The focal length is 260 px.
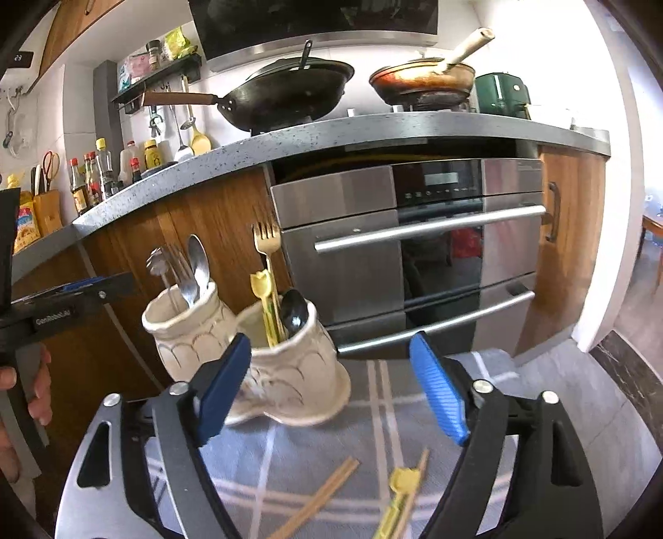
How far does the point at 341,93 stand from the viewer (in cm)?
56.1

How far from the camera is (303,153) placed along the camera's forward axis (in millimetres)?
349

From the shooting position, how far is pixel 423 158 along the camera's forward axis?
0.41 meters

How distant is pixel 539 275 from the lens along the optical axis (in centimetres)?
52.0

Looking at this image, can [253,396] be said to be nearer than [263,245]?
Yes

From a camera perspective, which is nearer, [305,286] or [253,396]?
[253,396]

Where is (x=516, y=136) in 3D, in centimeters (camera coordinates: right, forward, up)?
(36.8, 34.3, 26.5)

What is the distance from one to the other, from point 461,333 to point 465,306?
0.263ft

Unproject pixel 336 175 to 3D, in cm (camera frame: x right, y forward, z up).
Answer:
(1.3, 39.3, 15.6)

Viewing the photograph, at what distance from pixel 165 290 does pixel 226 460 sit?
0.641ft

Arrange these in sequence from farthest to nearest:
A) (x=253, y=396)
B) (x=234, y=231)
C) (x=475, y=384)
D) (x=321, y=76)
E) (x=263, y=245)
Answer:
(x=321, y=76), (x=234, y=231), (x=263, y=245), (x=253, y=396), (x=475, y=384)

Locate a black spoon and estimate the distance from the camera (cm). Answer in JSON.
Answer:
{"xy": [295, 313], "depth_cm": 23.0}

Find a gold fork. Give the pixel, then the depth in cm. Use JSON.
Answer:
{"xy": [266, 241], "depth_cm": 26.2}

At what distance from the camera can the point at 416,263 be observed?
474mm

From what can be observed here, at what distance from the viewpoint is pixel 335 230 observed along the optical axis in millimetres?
433

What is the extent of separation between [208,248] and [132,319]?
303 mm

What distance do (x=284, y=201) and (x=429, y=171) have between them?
258mm

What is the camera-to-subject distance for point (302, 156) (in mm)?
426

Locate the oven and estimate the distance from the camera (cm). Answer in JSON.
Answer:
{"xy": [414, 249], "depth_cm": 46.1}

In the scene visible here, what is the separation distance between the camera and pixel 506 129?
33.8 centimetres
